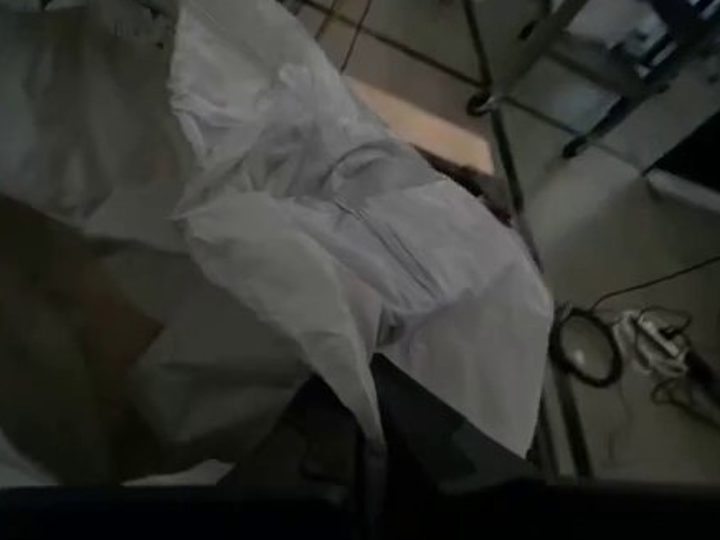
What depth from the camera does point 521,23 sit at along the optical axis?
3.457 metres

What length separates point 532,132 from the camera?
2.745 meters

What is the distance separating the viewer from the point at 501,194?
0.683m

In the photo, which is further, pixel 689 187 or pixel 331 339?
pixel 689 187

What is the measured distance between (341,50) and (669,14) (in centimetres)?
145.8

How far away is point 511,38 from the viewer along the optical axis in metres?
3.257

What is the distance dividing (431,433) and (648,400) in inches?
84.57

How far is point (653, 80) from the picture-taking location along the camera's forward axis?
8.640ft

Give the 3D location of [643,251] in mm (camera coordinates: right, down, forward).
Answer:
(1262, -79, 2565)

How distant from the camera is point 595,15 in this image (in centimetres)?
252.4

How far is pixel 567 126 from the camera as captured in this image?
298.4cm

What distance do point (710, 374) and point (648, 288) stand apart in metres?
0.402

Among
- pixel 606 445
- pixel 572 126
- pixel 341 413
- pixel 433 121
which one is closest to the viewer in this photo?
pixel 341 413

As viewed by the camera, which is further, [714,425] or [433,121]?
[714,425]

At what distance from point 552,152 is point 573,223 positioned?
48.9cm

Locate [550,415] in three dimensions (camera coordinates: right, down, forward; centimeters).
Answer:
(56.4, 43.6, 166.4)

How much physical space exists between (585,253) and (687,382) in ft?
1.962

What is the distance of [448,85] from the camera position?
8.683 feet

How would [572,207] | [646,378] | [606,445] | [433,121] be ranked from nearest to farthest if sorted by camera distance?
[433,121], [606,445], [646,378], [572,207]

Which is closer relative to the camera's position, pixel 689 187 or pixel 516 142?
pixel 516 142

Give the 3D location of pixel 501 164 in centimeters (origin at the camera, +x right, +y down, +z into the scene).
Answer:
(60.2, -45.7, 242.4)

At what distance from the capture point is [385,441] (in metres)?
0.077

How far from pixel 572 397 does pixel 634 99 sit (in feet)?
5.387
